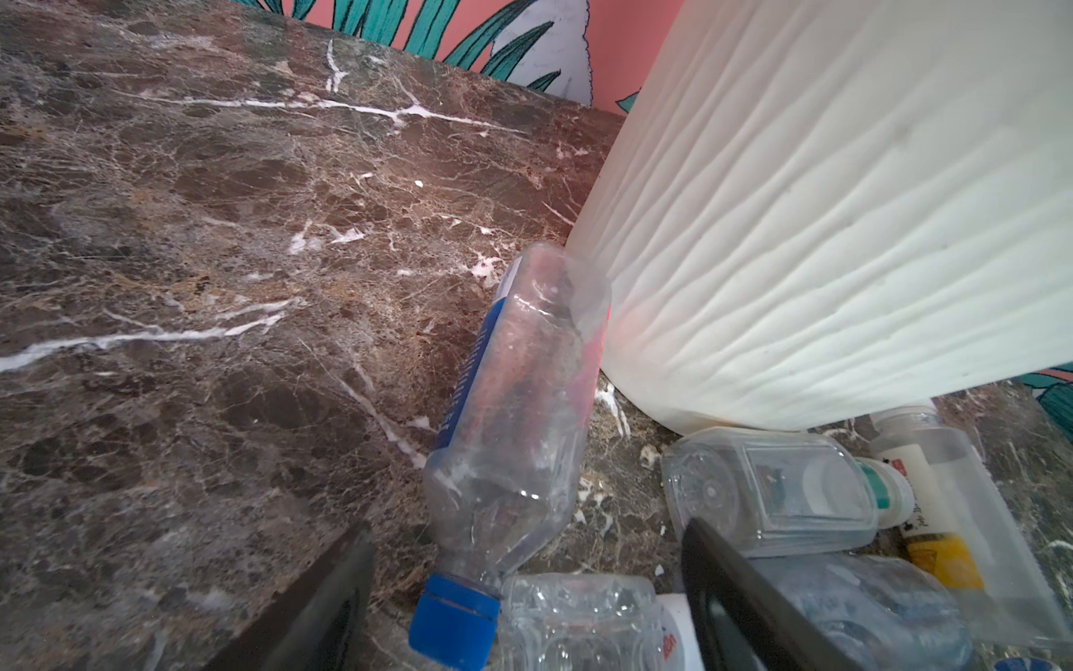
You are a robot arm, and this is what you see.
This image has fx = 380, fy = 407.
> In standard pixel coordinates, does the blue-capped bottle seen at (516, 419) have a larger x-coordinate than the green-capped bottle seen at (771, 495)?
No.
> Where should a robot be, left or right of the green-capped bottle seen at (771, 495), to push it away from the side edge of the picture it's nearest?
Right.
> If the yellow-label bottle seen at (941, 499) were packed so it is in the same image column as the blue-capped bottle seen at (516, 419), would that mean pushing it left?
Yes.
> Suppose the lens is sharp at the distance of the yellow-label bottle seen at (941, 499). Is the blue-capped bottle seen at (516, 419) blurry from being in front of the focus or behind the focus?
In front of the focus.
